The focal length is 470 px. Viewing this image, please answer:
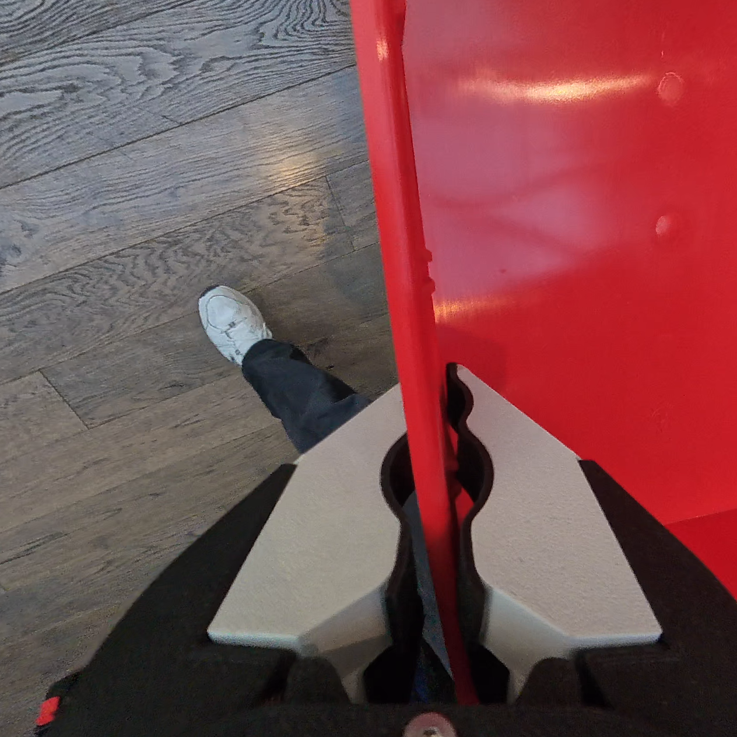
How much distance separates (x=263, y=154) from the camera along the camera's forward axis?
1079mm

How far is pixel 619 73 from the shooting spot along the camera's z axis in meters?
0.154

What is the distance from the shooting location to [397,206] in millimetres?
83

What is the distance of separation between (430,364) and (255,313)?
101.1 cm

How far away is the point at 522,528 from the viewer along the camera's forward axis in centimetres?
7.5

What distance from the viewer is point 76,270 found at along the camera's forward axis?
44.47 inches

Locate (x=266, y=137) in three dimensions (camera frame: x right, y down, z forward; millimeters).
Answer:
(-190, -465, 1068)

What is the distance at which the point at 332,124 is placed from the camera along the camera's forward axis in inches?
42.06

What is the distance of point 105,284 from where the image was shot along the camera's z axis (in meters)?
1.143

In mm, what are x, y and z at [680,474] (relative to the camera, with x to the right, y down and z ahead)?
(140, 47, 185)

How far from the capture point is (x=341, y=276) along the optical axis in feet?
3.856

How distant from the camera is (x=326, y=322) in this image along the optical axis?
3.967 ft

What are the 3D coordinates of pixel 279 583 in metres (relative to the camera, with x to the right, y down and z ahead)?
(-0.013, 0.033, 0.072)
